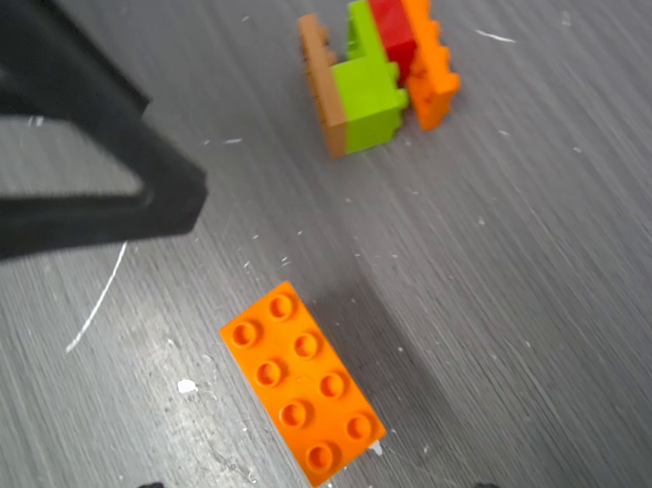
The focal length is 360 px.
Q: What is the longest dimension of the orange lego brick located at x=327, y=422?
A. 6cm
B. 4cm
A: A
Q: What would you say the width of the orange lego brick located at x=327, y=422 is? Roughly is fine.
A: 3cm
